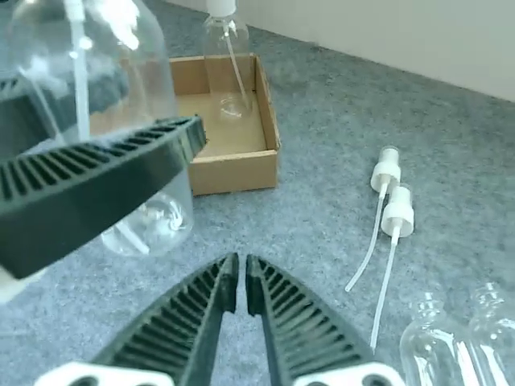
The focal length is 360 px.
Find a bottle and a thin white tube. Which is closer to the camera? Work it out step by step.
Bottle: pixel (228, 59), depth ≈ 32.2 cm
Thin white tube: pixel (360, 271), depth ≈ 24.1 cm
Depths: 24.1 < 32.2
Closer: thin white tube
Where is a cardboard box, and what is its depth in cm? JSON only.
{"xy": [236, 161], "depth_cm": 27.5}
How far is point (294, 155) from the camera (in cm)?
33.6
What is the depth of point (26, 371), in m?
0.217
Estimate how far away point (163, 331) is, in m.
0.086
